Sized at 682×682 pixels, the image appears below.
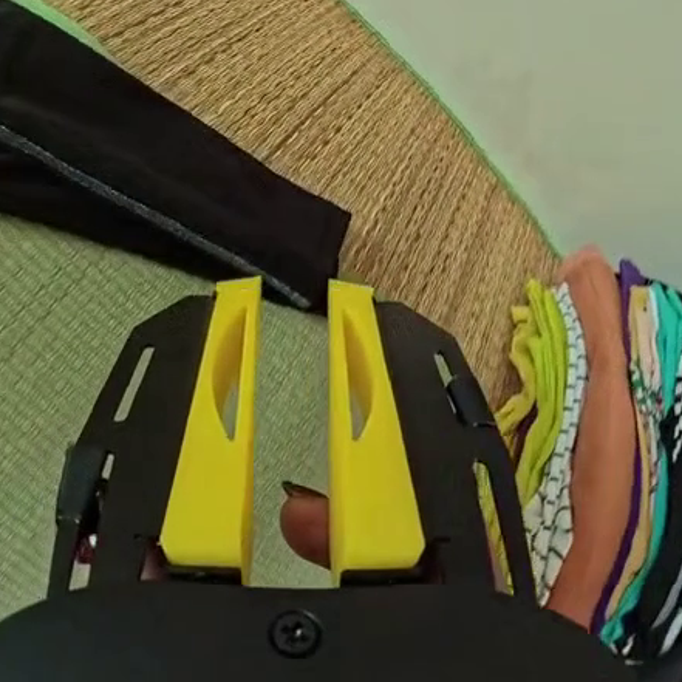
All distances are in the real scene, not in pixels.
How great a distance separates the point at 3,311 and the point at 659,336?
1.491ft

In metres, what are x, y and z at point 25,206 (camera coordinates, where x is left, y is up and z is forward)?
(0.152, 0.063, 0.167)

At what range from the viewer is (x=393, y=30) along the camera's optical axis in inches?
13.53

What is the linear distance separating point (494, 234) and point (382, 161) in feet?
0.468

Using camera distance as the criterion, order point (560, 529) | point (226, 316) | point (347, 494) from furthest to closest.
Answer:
point (560, 529), point (226, 316), point (347, 494)

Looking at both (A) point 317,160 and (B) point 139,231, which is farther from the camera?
(A) point 317,160

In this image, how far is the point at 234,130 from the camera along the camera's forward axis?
0.245m

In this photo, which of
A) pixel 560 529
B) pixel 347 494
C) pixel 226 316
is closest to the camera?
pixel 347 494

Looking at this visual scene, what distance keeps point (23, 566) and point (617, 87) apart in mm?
531

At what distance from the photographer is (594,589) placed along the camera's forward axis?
0.240 m

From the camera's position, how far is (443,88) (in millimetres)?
376

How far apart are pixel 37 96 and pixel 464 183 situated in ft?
1.149

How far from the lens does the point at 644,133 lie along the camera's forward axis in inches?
12.66

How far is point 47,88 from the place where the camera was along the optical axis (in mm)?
167

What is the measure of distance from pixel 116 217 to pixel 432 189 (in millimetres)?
258

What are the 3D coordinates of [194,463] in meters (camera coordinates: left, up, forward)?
(0.025, -0.022, 0.071)

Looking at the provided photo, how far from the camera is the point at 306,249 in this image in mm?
249

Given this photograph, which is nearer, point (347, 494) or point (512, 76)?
point (347, 494)

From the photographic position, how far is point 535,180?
0.413 meters

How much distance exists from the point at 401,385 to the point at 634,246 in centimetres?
46.3

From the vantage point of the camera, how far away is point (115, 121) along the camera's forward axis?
7.47 inches

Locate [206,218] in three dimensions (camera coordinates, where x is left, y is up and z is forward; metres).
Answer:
(0.070, 0.064, 0.213)

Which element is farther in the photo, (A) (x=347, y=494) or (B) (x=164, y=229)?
(B) (x=164, y=229)
